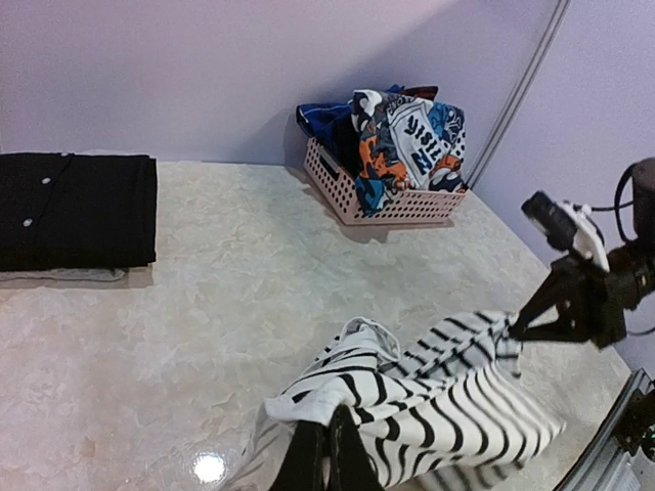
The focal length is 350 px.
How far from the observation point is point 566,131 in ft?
2.389

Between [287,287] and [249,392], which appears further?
[287,287]

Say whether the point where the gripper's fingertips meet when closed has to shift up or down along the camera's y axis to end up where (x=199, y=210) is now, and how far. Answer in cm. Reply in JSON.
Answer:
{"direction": "up", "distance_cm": 9.8}

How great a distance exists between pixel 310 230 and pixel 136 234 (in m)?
0.271

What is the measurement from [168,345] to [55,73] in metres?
0.463

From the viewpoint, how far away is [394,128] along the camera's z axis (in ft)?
1.828

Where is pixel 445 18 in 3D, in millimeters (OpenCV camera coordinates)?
(256, -470, 607)

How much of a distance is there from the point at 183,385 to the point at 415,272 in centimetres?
38.8

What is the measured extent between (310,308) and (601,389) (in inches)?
22.11

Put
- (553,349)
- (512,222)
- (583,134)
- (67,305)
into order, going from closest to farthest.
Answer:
(67,305), (553,349), (583,134), (512,222)

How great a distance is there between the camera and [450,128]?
2.079ft

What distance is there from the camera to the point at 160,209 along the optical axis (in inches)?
18.48

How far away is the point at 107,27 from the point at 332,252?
502mm

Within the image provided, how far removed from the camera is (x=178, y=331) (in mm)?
337

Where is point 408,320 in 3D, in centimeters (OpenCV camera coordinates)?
(11.5, 11.0, 46.0)

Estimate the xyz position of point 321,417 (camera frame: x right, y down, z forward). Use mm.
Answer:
(-1, 46, 83)

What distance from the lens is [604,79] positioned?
60.6 centimetres

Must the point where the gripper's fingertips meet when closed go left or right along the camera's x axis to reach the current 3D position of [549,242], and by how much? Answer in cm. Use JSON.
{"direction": "right", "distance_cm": 19.9}

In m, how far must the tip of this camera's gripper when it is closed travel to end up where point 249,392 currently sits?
0.252

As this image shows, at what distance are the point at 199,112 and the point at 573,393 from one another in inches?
31.60

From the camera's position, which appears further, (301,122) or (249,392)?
(301,122)

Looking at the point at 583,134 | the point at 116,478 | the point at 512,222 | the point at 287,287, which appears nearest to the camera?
the point at 116,478

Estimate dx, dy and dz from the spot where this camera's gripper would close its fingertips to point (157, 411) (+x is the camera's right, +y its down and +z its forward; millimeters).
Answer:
(-152, 102, 172)

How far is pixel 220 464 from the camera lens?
24.9cm

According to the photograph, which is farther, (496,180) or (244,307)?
(496,180)

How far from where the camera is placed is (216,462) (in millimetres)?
249

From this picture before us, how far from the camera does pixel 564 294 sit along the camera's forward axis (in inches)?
10.06
